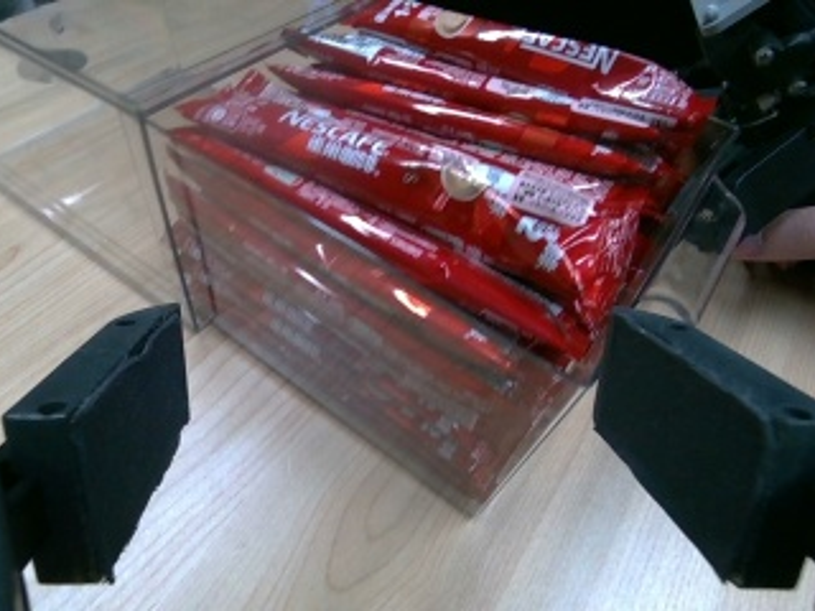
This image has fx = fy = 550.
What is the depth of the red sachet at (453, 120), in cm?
19.6
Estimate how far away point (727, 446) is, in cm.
6.7
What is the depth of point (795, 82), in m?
0.217
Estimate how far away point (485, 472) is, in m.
0.179
